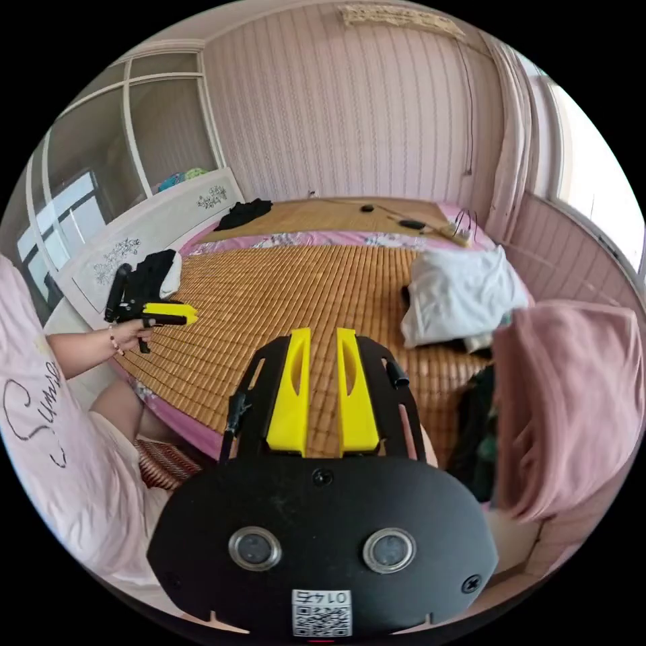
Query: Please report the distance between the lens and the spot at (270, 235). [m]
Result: 1.039 m.
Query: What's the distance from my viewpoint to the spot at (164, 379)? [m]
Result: 0.451 m.
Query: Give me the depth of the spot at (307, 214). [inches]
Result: 48.3 in.
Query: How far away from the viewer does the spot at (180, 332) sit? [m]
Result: 0.575 m.
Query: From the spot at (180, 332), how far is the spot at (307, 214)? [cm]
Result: 114.9 cm.
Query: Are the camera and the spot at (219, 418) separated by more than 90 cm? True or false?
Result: False.
